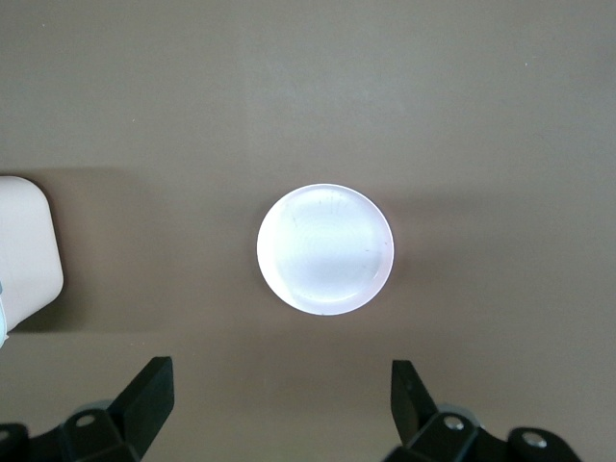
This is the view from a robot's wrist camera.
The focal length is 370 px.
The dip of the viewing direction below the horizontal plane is 76 deg.
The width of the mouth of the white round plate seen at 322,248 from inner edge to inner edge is 171 mm.
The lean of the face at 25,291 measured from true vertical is 11 deg.
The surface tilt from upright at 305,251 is 89 deg.
